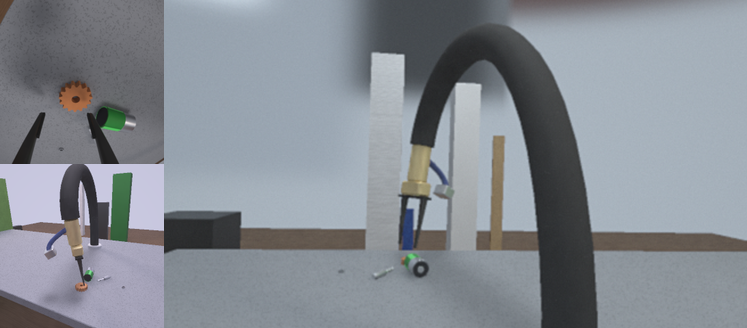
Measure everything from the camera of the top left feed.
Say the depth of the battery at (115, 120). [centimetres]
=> 14.7 centimeters
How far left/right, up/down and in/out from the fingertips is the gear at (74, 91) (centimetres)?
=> Right by 1.0 centimeters; up by 1.9 centimeters; forward by 2.1 centimeters
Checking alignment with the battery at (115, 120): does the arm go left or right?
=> Right
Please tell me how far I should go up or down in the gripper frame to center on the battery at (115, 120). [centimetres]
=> Down by 2.1 centimeters
